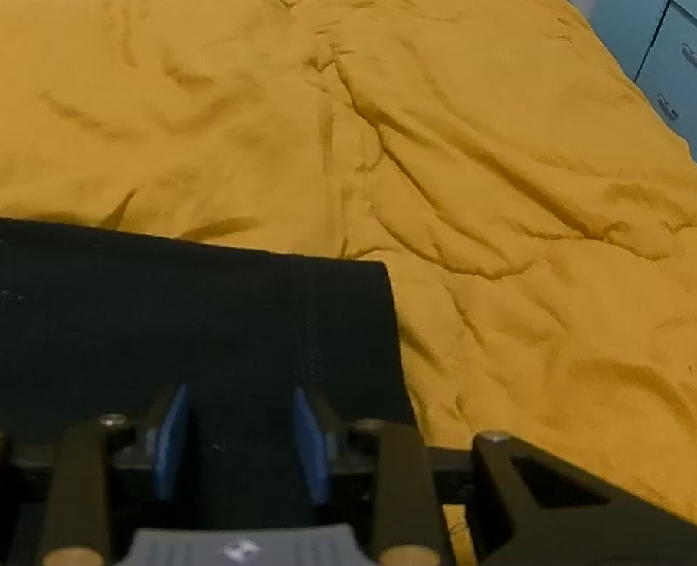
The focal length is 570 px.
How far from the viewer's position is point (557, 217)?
0.286m

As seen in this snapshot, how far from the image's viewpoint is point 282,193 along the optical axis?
245 mm

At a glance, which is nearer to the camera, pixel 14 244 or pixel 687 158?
pixel 14 244

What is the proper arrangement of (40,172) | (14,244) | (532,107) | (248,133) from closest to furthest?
(14,244) < (40,172) < (248,133) < (532,107)

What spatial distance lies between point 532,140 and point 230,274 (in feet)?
0.750

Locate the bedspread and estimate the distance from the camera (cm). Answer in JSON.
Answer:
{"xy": [211, 15], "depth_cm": 35.5}

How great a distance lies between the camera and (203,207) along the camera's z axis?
23.2 centimetres

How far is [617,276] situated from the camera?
0.257 m

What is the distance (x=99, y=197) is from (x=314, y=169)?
0.096 m

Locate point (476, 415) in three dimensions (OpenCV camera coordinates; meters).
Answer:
(0.045, 0.045, 0.192)

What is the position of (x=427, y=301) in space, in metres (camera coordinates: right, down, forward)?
(0.031, 0.007, 0.225)

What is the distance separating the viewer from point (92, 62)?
300mm

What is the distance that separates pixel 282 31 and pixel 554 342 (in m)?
0.266

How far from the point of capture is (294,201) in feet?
0.797

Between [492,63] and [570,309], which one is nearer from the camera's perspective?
[570,309]

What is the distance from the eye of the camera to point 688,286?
0.266 meters

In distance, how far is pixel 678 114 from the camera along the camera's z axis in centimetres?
141.7

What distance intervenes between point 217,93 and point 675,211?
0.283 meters
